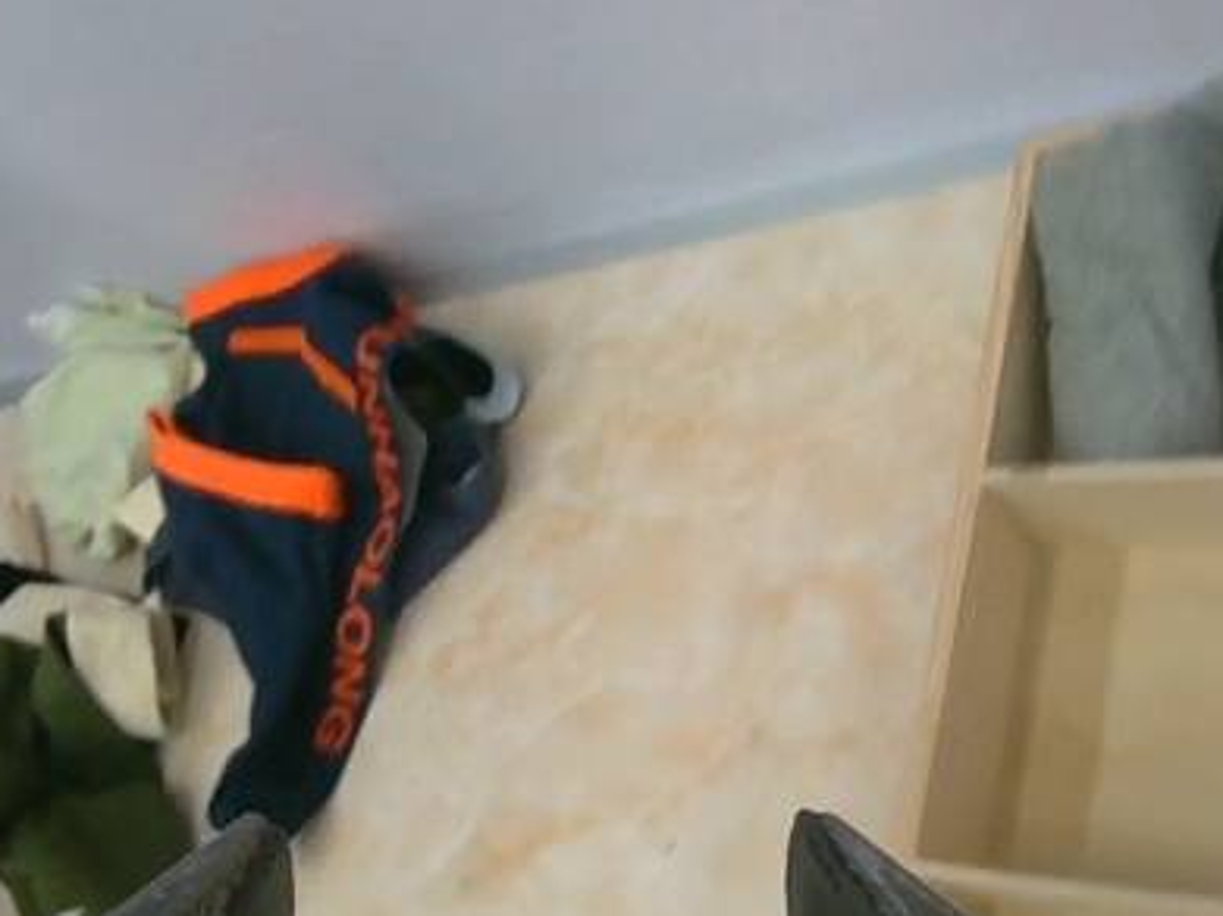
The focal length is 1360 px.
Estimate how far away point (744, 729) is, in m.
0.45
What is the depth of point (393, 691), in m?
0.56
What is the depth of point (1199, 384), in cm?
35.1
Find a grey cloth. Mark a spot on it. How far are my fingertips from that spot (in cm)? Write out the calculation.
Where the fingertips would meet: at (541, 840), depth ≈ 14.9 cm
Grey cloth: at (1161, 202), depth ≈ 35.0 cm
Forward = object depth - fingertip depth = 35.0 - 14.9 = 20.1 cm
Right of the fingertips ≈ 15.6 cm
Down from the fingertips ≈ -13.7 cm
Straight-line distance = √(forward² + right² + down²) = √(20.1² + 15.6² + (-13.7)²) = 28.9 cm
